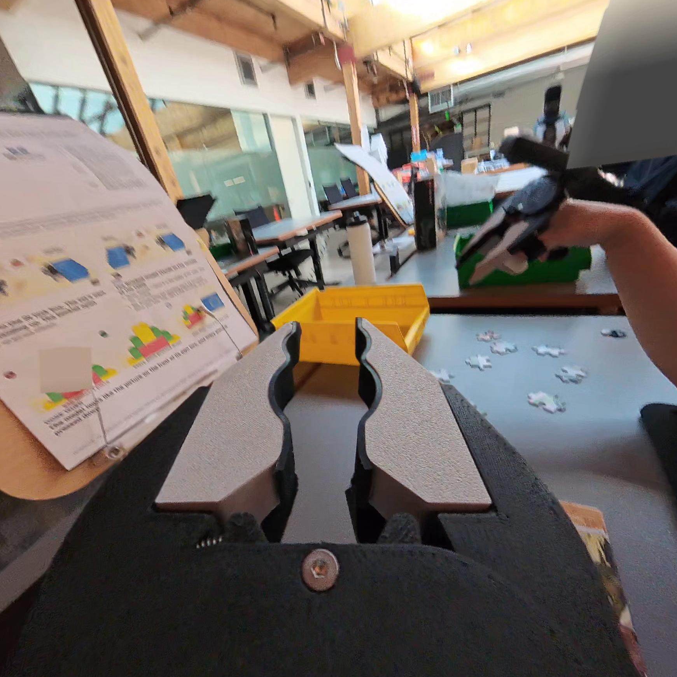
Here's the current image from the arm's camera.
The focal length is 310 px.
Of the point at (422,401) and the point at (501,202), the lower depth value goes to the point at (422,401).
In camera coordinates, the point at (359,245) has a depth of 38.9 inches.
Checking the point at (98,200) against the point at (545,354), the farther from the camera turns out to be the point at (545,354).
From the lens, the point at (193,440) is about 3.0 inches away.
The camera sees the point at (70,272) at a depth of 13.3 inches.
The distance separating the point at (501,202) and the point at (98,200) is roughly 72.9 inches.
